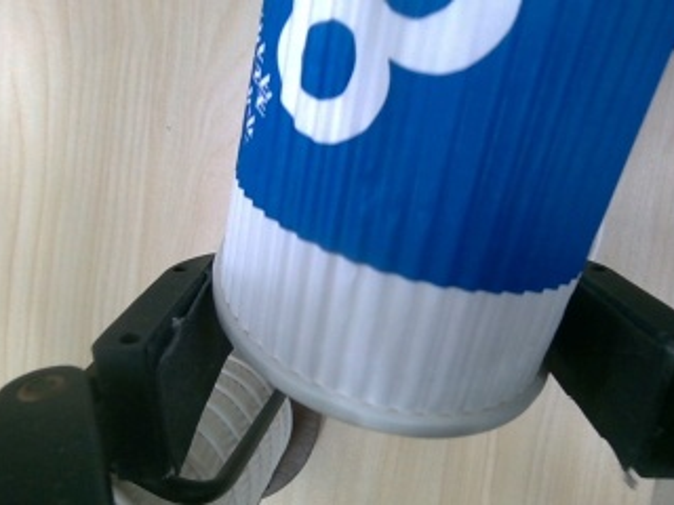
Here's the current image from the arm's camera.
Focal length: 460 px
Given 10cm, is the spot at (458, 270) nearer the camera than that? yes
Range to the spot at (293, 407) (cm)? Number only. 24.1
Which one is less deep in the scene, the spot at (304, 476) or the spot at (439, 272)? spot at (439, 272)
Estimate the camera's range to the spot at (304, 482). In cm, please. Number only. 25.8
